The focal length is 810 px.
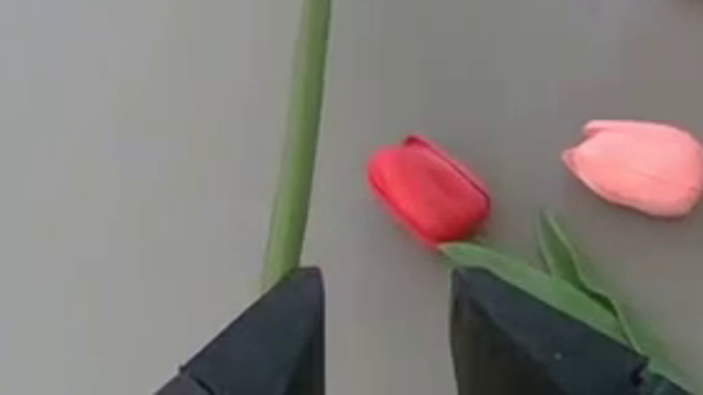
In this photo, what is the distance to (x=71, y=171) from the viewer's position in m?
0.340

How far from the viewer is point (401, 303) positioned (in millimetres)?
298

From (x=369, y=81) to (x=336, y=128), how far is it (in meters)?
0.028

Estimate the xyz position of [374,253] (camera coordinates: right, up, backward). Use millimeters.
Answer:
(8, -21, -308)

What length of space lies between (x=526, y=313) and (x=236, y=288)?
22.6 cm

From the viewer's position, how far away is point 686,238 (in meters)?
0.301

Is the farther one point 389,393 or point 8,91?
point 8,91

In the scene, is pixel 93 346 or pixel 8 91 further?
pixel 8 91

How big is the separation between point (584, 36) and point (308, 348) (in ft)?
0.982

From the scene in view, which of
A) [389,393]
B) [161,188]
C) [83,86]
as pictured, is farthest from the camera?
[83,86]

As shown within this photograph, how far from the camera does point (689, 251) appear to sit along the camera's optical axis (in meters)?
0.298

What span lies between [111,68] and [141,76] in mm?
16

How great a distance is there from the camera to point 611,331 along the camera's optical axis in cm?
27.7

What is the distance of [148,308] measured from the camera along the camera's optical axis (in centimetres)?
30.6

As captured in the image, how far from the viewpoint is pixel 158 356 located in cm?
29.6

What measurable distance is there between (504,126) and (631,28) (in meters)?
0.075

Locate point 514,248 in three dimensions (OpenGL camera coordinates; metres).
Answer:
(0.060, -0.019, -0.305)

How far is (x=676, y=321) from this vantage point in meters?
0.286

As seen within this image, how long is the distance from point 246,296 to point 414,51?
0.429ft

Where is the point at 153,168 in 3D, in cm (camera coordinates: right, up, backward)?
(-8.3, 1.2, -33.7)

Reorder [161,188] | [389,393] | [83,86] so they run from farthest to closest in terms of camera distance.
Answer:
[83,86]
[161,188]
[389,393]

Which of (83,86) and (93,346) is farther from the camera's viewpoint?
(83,86)

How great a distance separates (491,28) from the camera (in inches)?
14.07
